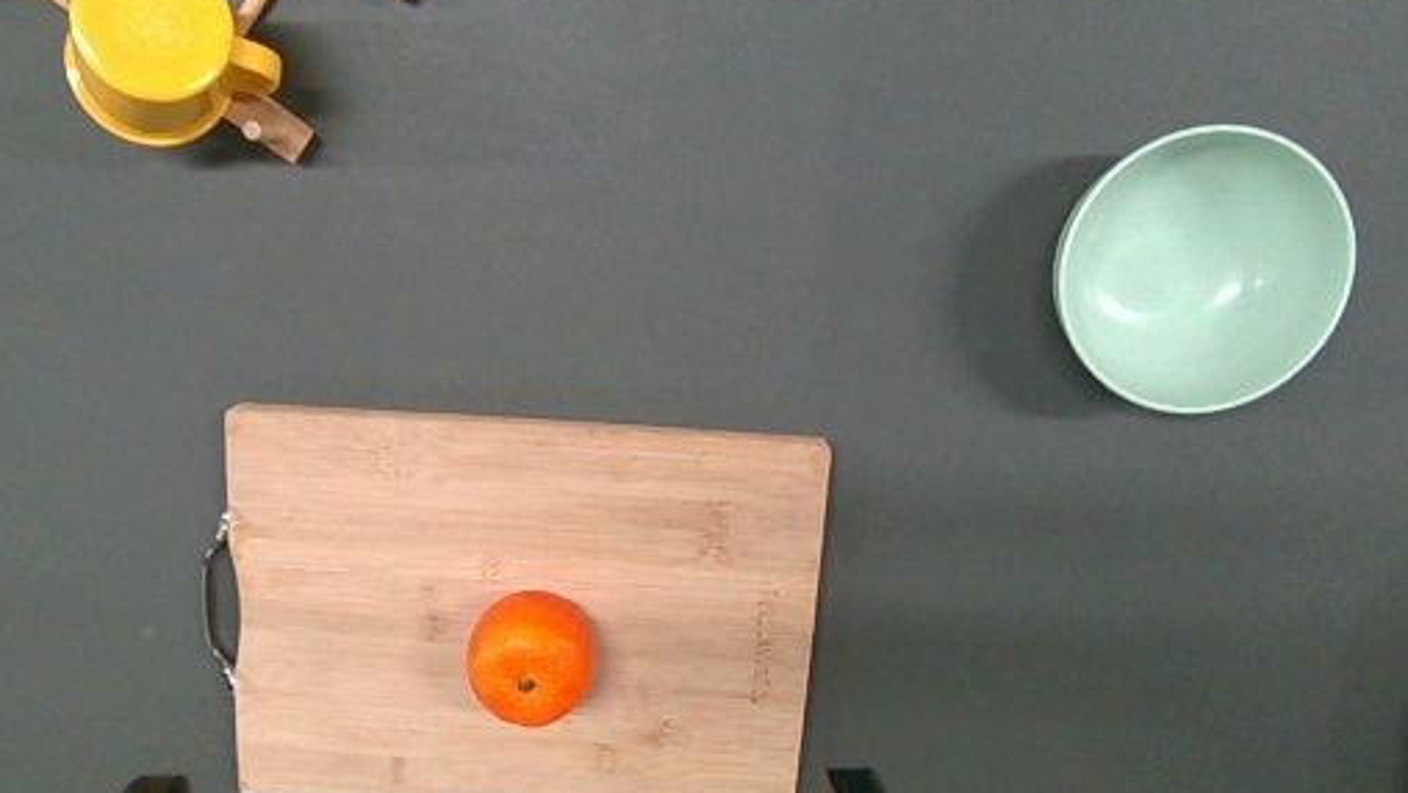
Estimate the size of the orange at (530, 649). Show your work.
Physical size ≈ 6.9 cm
Opposite edges: (530, 591), (530, 725)
Apparent size = 725 − 591 = 134 px
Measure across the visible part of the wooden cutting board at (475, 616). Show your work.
Physical size ≈ 32.4 cm
Opposite edges: (239, 601), (811, 639)
Apparent size = √((811 − 239)² + (639 − 601)²) = 573 px
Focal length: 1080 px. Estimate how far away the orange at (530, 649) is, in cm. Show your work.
Depth = focal length × physical size / apparent size = 1080 × 6.9 / 134 = 55.6 cm
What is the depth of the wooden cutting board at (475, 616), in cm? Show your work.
Depth = focal length × physical size / apparent size = 1080 × 32.4 / 573 = 61.1 cm
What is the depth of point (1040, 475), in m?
0.579
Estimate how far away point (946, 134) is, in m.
0.544
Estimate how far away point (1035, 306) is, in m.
0.560
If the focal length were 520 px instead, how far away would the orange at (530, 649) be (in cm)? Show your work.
Depth = focal length × physical size / apparent size = 520 × 6.9 / 134 = 26.8 cm
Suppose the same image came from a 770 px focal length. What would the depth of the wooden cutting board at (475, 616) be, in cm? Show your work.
Depth = focal length × physical size / apparent size = 770 × 32.4 / 573 = 43.5 cm
